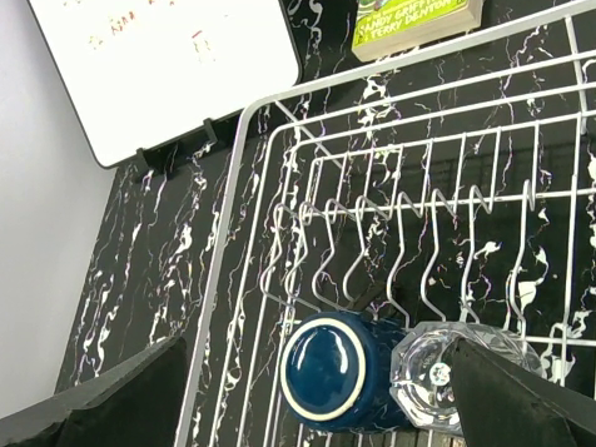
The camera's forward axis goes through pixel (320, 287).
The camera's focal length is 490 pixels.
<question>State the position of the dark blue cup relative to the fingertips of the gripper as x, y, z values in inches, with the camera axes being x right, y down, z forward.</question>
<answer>(0.5, 1.1, 7.3)</answer>
